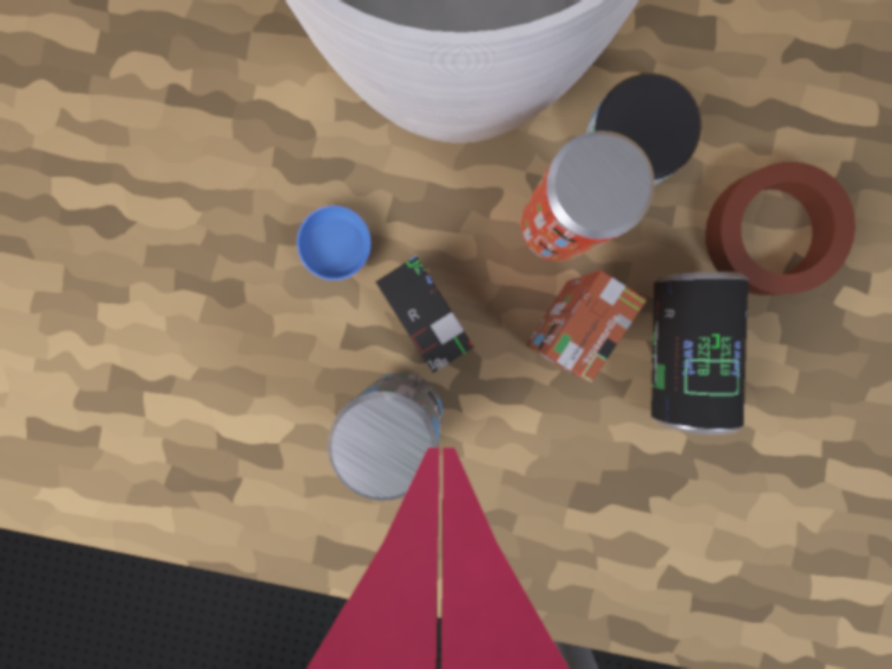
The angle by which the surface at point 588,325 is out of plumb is 90°.
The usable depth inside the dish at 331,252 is 0.012 m.
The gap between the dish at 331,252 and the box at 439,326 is 0.021 m.
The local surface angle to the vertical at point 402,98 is 4°.
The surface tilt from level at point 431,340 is 0°.
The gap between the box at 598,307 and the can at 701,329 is 0.034 m.
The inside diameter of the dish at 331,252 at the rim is 0.060 m.
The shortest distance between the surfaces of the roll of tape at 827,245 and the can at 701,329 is 0.008 m.
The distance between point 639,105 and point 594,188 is 0.139 m.
